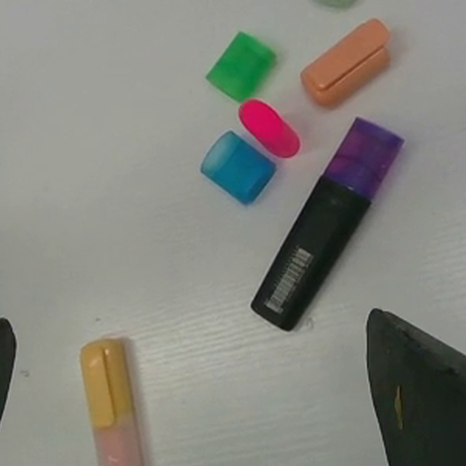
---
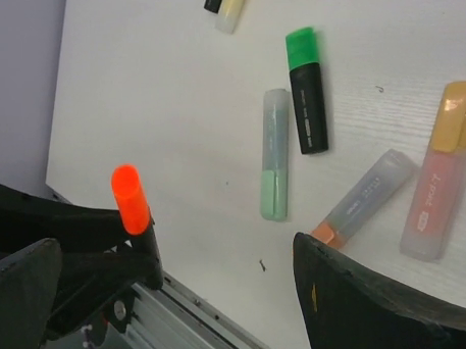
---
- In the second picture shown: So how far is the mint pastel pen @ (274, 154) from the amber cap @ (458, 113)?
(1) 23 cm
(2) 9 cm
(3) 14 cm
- (3)
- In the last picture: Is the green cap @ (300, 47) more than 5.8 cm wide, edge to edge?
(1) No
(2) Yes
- (1)
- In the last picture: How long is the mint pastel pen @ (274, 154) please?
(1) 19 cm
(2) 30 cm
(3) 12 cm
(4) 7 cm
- (3)
